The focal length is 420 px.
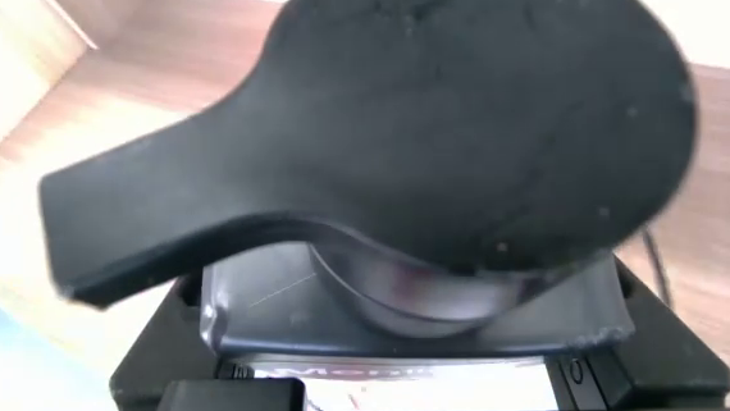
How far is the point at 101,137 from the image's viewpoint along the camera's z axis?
430 millimetres

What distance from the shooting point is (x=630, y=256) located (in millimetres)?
294

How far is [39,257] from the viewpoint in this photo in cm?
40.0

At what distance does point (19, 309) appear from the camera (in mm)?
377

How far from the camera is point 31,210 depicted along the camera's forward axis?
0.43 metres

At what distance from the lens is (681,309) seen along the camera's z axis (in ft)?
0.89

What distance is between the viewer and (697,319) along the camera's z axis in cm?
26.7
